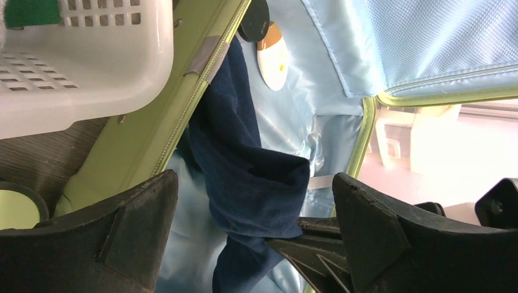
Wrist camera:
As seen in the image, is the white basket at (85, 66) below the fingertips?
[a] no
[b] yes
[a] no
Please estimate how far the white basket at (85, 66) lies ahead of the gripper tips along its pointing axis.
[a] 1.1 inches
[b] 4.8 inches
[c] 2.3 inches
[c] 2.3 inches
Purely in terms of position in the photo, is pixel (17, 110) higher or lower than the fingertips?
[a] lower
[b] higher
[b] higher
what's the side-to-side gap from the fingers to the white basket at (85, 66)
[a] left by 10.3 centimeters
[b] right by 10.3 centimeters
[a] left by 10.3 centimeters
